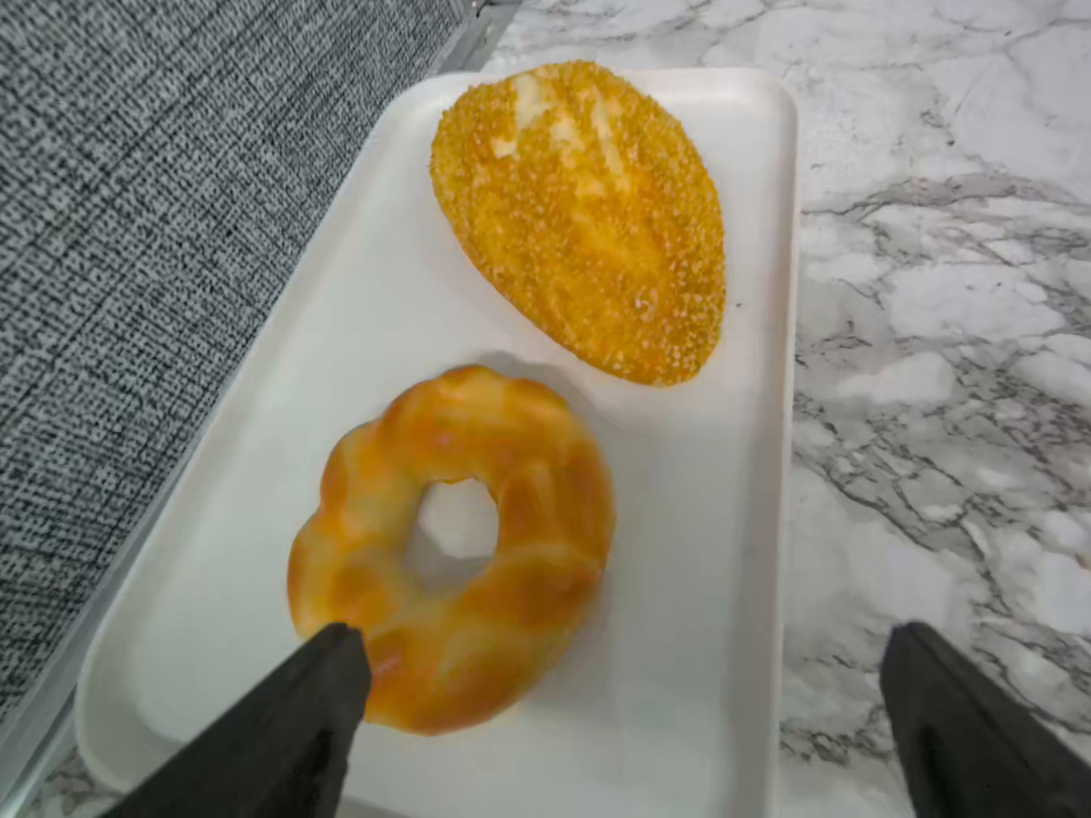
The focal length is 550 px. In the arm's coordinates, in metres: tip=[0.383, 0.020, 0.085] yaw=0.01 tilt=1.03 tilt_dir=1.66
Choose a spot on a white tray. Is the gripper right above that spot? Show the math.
White tray: at (642, 732)
Going straight down, the gripper lands at: (649, 670)
Error right in the picture ≈ -0.002 m
Error up in the picture ≈ -0.014 m
Picture right, in the arm's axes = (cos(yaw), sin(yaw)) = (cos(0.01), sin(0.01)) = (1.000, 0.010)
Picture up, in the arm's axes = (-sin(yaw), cos(yaw)) = (-0.010, 1.000)
Move = error right × picture right + error up × picture up = -0.002 × (1.000, 0.010) + (-0.014) × (-0.010, 1.000) = (-0.002, -0.014) m
Target = tip + move = (0.383, 0.020) + (-0.002, -0.014) = (0.381, 0.006) m
Distance to move = √((-0.002)² + (-0.014)²) = 0.014 m
Lined up (within 0.02 m)? 0.014 < 0.02, so yes
